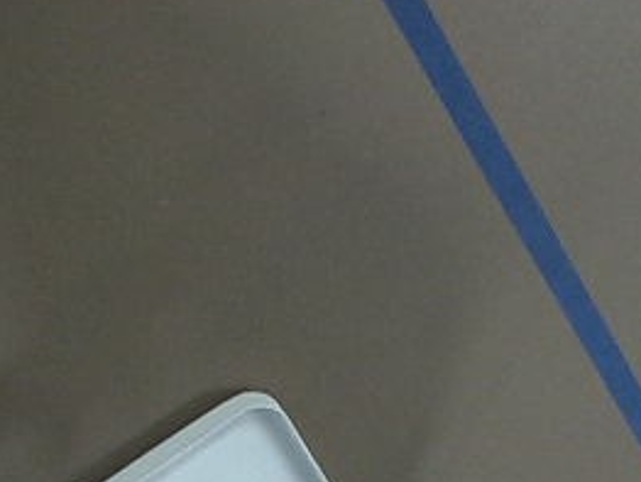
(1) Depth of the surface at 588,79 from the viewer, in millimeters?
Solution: 323 millimeters
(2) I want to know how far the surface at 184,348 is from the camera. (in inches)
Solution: 12 inches
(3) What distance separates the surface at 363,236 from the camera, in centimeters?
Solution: 31 centimeters
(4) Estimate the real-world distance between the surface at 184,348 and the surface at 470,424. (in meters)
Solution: 0.09 meters
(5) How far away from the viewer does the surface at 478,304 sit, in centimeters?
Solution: 33 centimeters
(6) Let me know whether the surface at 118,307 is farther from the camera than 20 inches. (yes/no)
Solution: No
